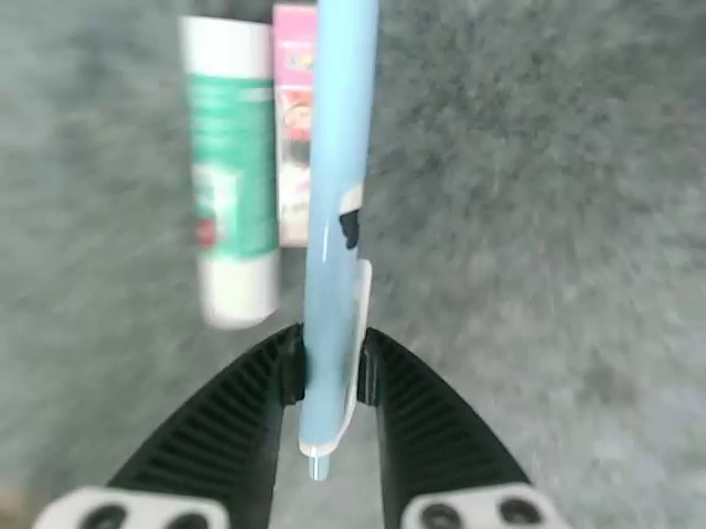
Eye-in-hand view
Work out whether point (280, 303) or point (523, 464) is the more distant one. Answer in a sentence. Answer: As for point (280, 303) and point (523, 464), the farther away is point (523, 464).
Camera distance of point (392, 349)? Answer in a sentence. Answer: From the lens, point (392, 349) is about 12.6 cm away.
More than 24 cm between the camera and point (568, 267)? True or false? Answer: False.
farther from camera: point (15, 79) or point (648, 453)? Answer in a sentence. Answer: Of point (15, 79) and point (648, 453), the camera is farther from point (648, 453).
